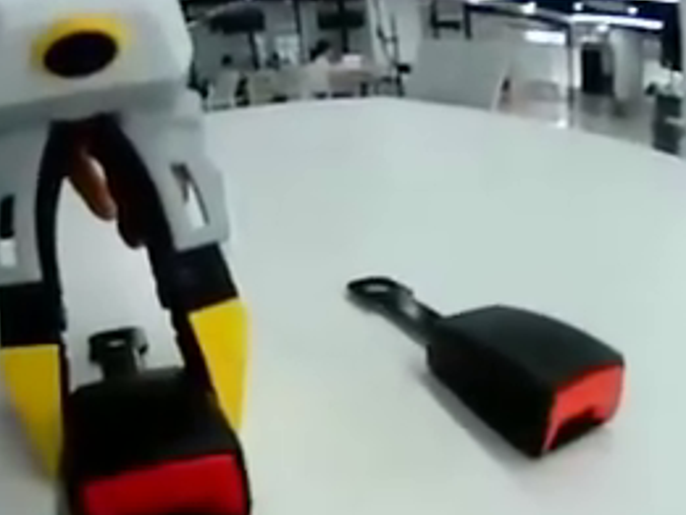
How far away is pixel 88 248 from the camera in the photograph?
0.409 metres

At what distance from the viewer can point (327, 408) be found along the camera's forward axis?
204 millimetres

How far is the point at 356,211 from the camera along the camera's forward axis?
467 millimetres

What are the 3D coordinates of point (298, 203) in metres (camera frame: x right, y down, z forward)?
(-0.038, -0.048, 0.494)

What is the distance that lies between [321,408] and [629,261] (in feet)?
0.962

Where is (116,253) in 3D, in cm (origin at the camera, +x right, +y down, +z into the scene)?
(-16.5, -0.7, 38.9)

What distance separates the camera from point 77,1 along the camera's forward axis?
0.130m

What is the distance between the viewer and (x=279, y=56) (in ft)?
19.779

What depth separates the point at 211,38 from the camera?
5.936m

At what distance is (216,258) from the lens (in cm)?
19.4

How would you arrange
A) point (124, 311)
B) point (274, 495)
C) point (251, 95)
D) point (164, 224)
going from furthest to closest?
point (251, 95) > point (124, 311) > point (164, 224) > point (274, 495)

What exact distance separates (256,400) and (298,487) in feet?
0.173

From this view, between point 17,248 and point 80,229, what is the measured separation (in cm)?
32.3

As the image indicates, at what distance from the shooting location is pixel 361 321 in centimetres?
27.5

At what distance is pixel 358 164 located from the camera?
2.204 feet

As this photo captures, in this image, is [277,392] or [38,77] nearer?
[38,77]

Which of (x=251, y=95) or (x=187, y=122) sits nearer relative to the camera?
(x=187, y=122)

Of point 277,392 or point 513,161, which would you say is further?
point 513,161

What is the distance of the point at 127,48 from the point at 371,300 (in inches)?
7.12

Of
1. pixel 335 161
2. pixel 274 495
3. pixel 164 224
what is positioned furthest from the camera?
pixel 335 161

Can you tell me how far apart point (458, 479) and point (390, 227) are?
0.897 feet

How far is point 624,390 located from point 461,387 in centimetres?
8.3

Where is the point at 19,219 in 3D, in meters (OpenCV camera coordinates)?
(-0.106, -0.018, 0.165)
